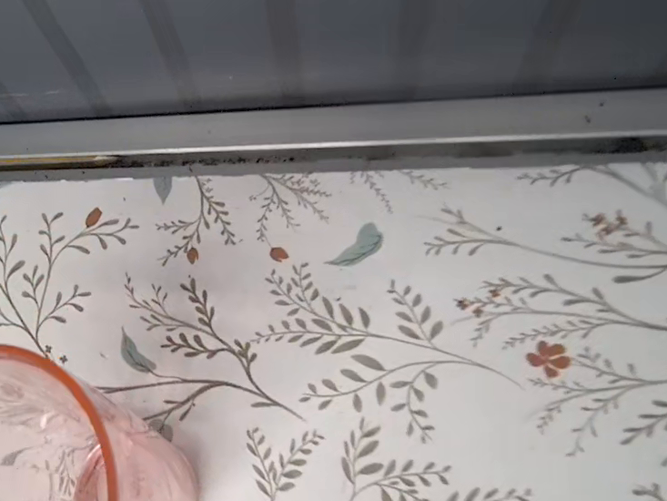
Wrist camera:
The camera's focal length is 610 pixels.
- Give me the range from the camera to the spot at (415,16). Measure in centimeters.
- Roughly 30.2 cm.
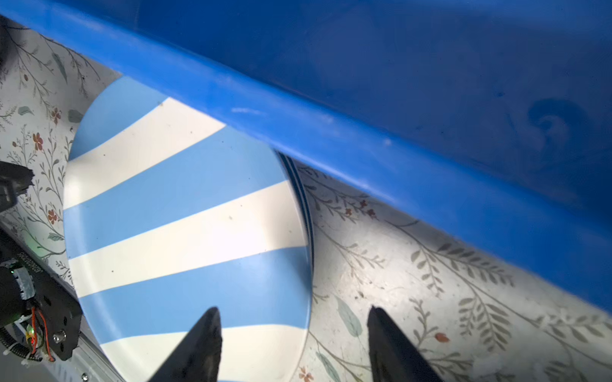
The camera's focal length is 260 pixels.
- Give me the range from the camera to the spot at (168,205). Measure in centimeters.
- Roughly 15.6 cm.
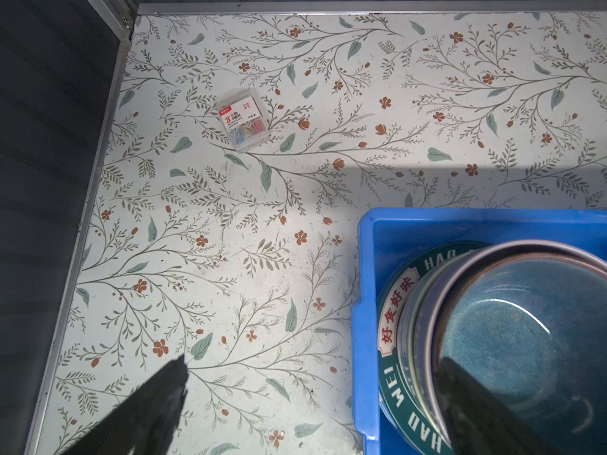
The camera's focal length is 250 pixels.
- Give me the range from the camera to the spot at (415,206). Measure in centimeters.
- Roughly 32.2 cm.
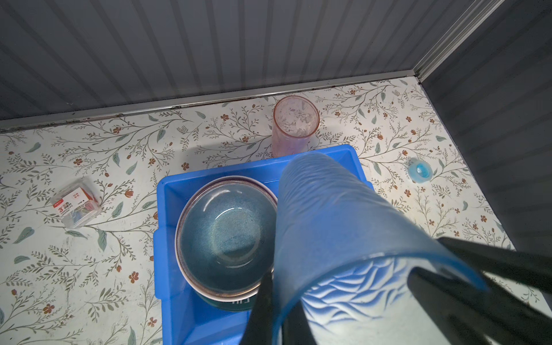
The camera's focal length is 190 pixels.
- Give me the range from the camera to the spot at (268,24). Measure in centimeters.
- Roughly 39.9 cm.
